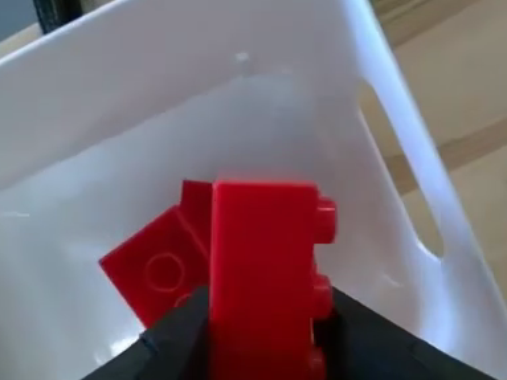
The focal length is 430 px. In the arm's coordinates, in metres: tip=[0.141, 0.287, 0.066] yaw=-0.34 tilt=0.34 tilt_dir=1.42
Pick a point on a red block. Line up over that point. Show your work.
Red block: pixel (261, 294)
Where the gripper would land: (271, 306)
Offset right in the picture ≈ -0.002 m
Offset up in the picture ≈ 0.007 m
Picture right, in the arm's axes = (cos(yaw), sin(yaw)) = (cos(-0.34), sin(-0.34)) = (0.943, -0.333)
Picture up, in the arm's axes = (-sin(yaw), cos(yaw)) = (0.333, 0.943)
Move = offset right × picture right + offset up × picture up = -0.002 × (0.943, -0.333) + 0.007 × (0.333, 0.943) = (0.000, 0.007) m
Goal = tip + move = (0.141, 0.287) + (0.000, 0.007) = (0.141, 0.294) m
Distance to move = √(0.000² + 0.007²) = 0.007 m
Already lined up (within 0.02 m)? 0.007 < 0.02, so yes
